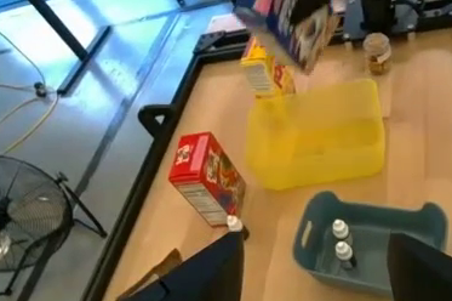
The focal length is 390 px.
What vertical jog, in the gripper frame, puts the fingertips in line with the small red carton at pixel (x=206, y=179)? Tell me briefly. Move the gripper 10.5 cm down.
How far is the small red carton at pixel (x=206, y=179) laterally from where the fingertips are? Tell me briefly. About 9.9 cm to the left.
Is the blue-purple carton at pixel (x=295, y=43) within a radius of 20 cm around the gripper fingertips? No
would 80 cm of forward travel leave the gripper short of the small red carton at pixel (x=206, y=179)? No
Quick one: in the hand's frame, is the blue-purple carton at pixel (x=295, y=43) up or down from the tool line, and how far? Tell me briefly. Move 5.1 cm up.
